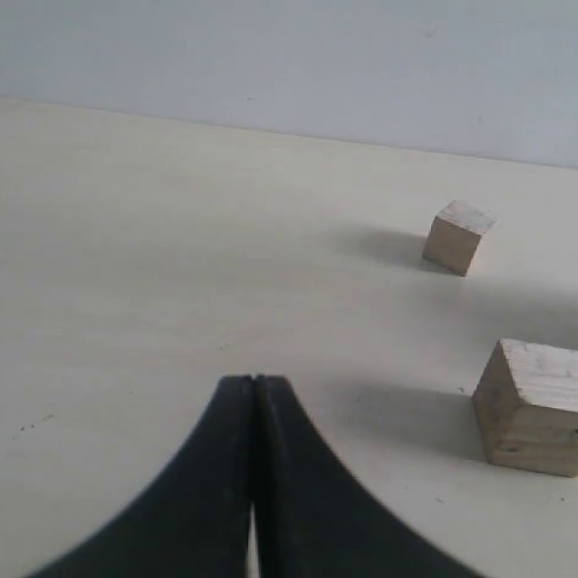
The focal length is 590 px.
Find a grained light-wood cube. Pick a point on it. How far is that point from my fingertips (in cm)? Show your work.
Where the fingertips would meet: at (261, 420), depth ≈ 12.0 cm
Grained light-wood cube: at (546, 412), depth ≈ 30.3 cm
Forward = object depth - fingertip depth = 30.3 - 12.0 = 18.3 cm
Right of the fingertips ≈ 14.7 cm
Down from the fingertips ≈ 4.4 cm
Straight-line distance = √(forward² + right² + down²) = √(18.3² + 14.7² + 4.4²) = 23.9 cm
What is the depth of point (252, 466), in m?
0.100
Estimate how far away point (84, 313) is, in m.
0.395
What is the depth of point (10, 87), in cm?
66.9
